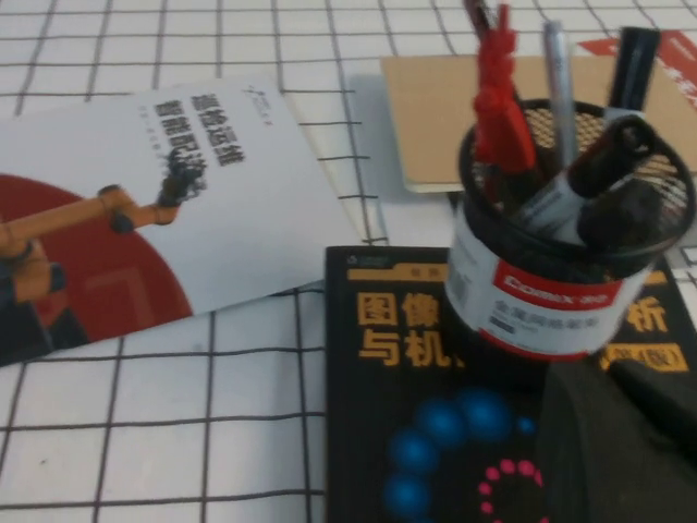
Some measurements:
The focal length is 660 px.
Question: The holder at column 565, row 290 nearer to the lens than the point at column 231, row 216?
Answer: yes

Question: Straight-line distance, the point at column 46, row 240 to the holder at column 565, row 290 (metres)? No need to be exact. Just the number.
Answer: 0.30

Question: Using depth, how far is the point at column 351, row 447 from the point at column 231, row 216 (metres)? No need to be exact. Just the number.
Answer: 0.19

Question: between the point at column 351, row 447 and the point at column 439, row 181 which is further from camera
Answer: point at column 439, row 181

Question: Does the point at column 480, row 73 fall at a range of less than 0.5 metres from the camera?
Answer: yes

Question: Quick one: the point at column 17, row 187 or the point at column 24, row 398, which is farther out from the camera?
Answer: point at column 17, row 187

